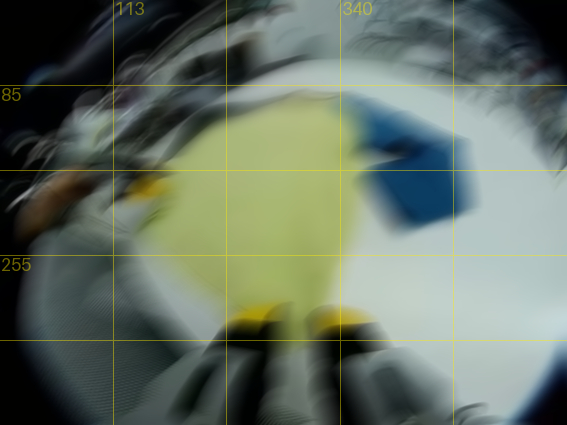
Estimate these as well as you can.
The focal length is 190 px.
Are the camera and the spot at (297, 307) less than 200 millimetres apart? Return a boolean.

true

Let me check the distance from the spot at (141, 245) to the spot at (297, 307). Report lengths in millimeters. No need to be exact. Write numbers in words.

two hundred thirty-nine millimetres

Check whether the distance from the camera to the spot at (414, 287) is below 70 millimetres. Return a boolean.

false

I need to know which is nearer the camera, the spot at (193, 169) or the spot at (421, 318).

the spot at (421, 318)

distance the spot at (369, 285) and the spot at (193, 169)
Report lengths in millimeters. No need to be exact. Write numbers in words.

three hundred one millimetres

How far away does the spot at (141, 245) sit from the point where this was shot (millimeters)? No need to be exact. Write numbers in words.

two hundred four millimetres

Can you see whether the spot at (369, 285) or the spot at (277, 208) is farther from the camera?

the spot at (277, 208)

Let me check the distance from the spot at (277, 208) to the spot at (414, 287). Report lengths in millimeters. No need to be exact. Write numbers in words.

one hundred forty-six millimetres

